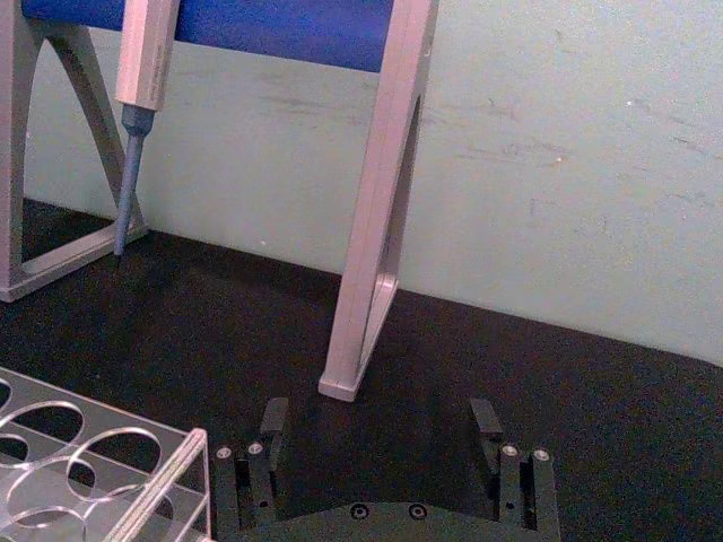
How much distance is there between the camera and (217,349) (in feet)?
1.095

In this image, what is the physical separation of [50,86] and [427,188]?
1.339ft

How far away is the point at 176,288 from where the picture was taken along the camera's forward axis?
1.306 ft

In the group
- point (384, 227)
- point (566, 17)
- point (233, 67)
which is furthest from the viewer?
point (233, 67)

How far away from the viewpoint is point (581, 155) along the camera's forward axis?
1.206ft

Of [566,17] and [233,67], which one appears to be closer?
[566,17]

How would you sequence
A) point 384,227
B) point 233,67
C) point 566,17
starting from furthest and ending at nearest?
1. point 233,67
2. point 566,17
3. point 384,227

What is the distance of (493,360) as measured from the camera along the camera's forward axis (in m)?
0.365

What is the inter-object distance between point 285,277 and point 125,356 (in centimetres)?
16.7

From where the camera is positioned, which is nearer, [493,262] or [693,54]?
[693,54]

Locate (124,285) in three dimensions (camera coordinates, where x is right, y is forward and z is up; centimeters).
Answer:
(-20.8, 39.3, -1.2)

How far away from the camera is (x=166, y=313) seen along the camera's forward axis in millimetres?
364

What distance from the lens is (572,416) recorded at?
320 mm

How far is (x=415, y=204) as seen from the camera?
16.42 inches

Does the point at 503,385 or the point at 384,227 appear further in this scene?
the point at 503,385

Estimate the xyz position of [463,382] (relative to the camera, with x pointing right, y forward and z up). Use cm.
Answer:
(8.0, 33.8, -8.4)

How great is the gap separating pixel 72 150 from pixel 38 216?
83mm

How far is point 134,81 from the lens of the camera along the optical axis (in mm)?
264

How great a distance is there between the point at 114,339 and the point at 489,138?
13.40 inches

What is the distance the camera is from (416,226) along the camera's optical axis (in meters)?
0.425

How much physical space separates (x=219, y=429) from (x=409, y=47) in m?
0.250

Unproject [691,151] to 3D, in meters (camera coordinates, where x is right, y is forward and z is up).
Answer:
(0.263, 0.347, 0.094)

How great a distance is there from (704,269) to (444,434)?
0.280 metres
